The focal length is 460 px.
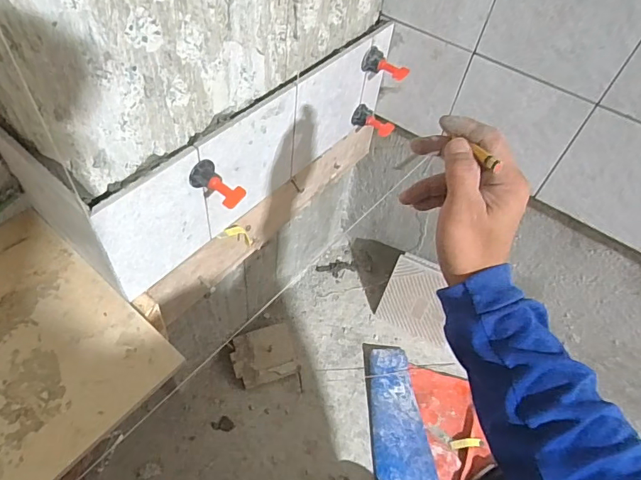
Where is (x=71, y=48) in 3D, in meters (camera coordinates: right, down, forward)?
(-0.179, -0.138, 0.310)

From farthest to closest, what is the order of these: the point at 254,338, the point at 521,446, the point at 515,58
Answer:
the point at 254,338 > the point at 515,58 > the point at 521,446

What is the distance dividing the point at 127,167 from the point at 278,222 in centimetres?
29.7

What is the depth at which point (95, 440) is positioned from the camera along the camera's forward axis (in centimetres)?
40.4

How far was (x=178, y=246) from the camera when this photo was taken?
20.02 inches

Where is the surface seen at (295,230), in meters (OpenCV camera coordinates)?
(-0.048, -0.017, 0.818)

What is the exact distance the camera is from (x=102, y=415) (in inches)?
16.23

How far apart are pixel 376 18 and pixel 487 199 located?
1.319ft

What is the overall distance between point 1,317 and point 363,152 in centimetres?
59.2

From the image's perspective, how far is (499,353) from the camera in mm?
337

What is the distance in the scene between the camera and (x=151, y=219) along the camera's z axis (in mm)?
444

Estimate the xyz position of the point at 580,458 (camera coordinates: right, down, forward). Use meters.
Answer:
(0.160, 0.137, 0.304)

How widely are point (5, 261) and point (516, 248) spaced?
2.387 ft

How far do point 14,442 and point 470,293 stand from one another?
0.412m

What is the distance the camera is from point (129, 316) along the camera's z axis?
0.473 meters

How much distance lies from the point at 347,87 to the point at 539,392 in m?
0.443

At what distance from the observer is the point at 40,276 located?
19.30 inches

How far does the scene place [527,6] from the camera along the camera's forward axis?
521 millimetres

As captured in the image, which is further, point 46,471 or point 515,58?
point 515,58

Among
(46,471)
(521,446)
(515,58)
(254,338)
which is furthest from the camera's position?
(254,338)

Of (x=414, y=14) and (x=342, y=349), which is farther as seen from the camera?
(x=342, y=349)

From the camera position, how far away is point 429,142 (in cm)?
38.6

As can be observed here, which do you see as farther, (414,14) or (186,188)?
(414,14)
